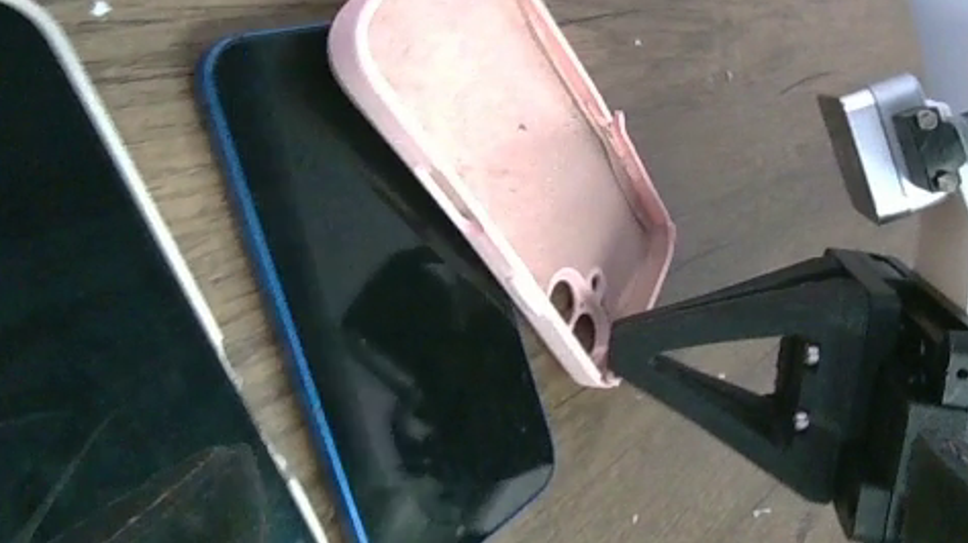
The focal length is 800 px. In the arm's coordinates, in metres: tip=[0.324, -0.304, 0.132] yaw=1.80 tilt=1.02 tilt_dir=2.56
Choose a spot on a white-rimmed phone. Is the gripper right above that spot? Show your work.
White-rimmed phone: at (72, 374)
Where the gripper would land: (187, 435)
Offset right in the picture ≈ -0.023 m
Offset up in the picture ≈ 0.012 m
Picture right, in the arm's axes = (cos(yaw), sin(yaw)) = (cos(1.80), sin(1.80)) = (-0.227, 0.974)
Picture up, in the arm's axes = (-sin(yaw), cos(yaw)) = (-0.974, -0.227)
Move = offset right * picture right + offset up * picture up = -0.023 * (-0.227, 0.974) + 0.012 * (-0.974, -0.227) = (-0.006, -0.025) m
New position = tip + move = (0.324, -0.304) + (-0.006, -0.025) = (0.318, -0.329) m
Length of the move = sqrt((-0.006)^2 + (-0.025)^2) = 0.026 m
Lined up (within 0.02 m)? 0.026 >= 0.02, so no
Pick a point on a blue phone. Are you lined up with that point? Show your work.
Blue phone: at (399, 333)
Where the gripper would land: (187, 435)
Offset right in the picture ≈ 0.055 m
Offset up in the picture ≈ 0.021 m
Picture right, in the arm's axes = (cos(yaw), sin(yaw)) = (cos(1.80), sin(1.80)) = (-0.227, 0.974)
Picture up, in the arm's axes = (-sin(yaw), cos(yaw)) = (-0.974, -0.227)
Move = offset right * picture right + offset up * picture up = 0.055 * (-0.227, 0.974) + 0.021 * (-0.974, -0.227) = (-0.033, 0.049) m
New position = tip + move = (0.324, -0.304) + (-0.033, 0.049) = (0.291, -0.255) m
Length of the move = sqrt((-0.033)^2 + 0.049^2) = 0.059 m
Lined up (within 0.02 m)? 0.059 >= 0.02, so no
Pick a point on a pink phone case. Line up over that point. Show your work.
Pink phone case: at (450, 50)
Where the gripper would land: (187, 435)
Offset right in the picture ≈ 0.064 m
Offset up in the picture ≈ 0.101 m
Picture right, in the arm's axes = (cos(yaw), sin(yaw)) = (cos(1.80), sin(1.80)) = (-0.227, 0.974)
Picture up, in the arm's axes = (-sin(yaw), cos(yaw)) = (-0.974, -0.227)
Move = offset right * picture right + offset up * picture up = 0.064 * (-0.227, 0.974) + 0.101 * (-0.974, -0.227) = (-0.113, 0.039) m
New position = tip + move = (0.324, -0.304) + (-0.113, 0.039) = (0.211, -0.265) m
Length of the move = sqrt((-0.113)^2 + 0.039^2) = 0.120 m
Lined up before the move (within 0.02 m)? 0.120 >= 0.02, so no
